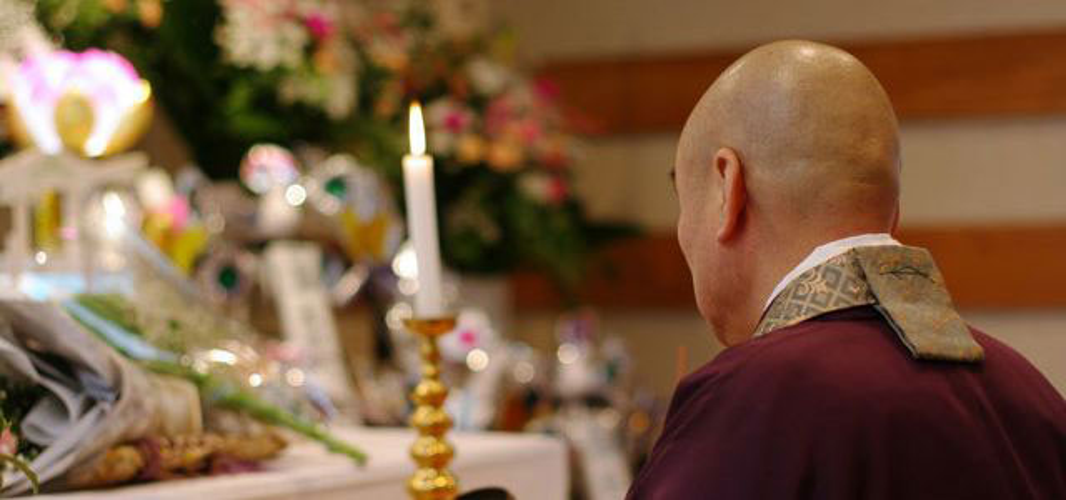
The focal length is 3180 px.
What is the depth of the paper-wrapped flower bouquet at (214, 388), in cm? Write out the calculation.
Opposite edges: (89, 294), (360, 465)
Actual span: about 32.6 cm
Span in pixels = sqrt((360 - 89)^2 + (465 - 294)^2) = 320 px
Depth = focal length * actual span / span in pixels = 3180 * 32.6 / 320 = 324.0 cm
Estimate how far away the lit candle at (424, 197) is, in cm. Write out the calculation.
Opposite edges: (412, 102), (430, 318)
Actual span: about 18.3 cm
Span in pixels = sqrt((430 - 412)^2 + (318 - 102)^2) = 217 px
Depth = focal length * actual span / span in pixels = 3180 * 18.3 / 217 = 268.2 cm
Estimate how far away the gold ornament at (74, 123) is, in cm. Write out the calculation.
Opposite edges: (75, 91), (75, 154)
Actual span: about 7.6 cm
Span in pixels = 154 - 91 = 63 px
Depth = focal length * actual span / span in pixels = 3180 * 7.6 / 63 = 383.6 cm
